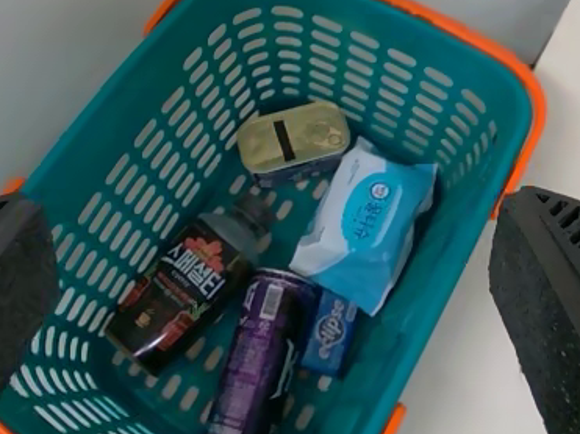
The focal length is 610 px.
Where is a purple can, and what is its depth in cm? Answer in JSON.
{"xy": [247, 409], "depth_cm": 45.5}
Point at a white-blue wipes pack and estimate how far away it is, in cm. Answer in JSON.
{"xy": [355, 245], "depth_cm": 51.3}
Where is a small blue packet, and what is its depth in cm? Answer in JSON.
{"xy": [335, 319], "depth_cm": 51.5}
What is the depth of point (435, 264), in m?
0.374
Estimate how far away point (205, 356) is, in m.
0.527
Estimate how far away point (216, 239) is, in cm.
50.1
